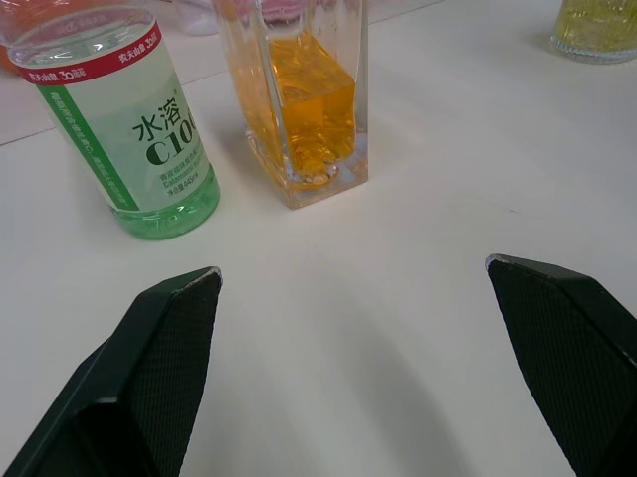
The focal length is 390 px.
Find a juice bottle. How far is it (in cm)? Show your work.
Pixel: (130, 120)
Edge pixels: (65, 136), (171, 65)
Size in pixels = √((171 - 65)² + (136 - 65)²) = 128 px
Real size ≈ 6.0 cm
Distance from the camera = focal length · real size / size in pixels = 390 · 6.0 / 128 = 18.3 cm
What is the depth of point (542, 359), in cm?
7.8
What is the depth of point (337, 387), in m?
0.154
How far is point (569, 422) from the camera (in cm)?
7.0
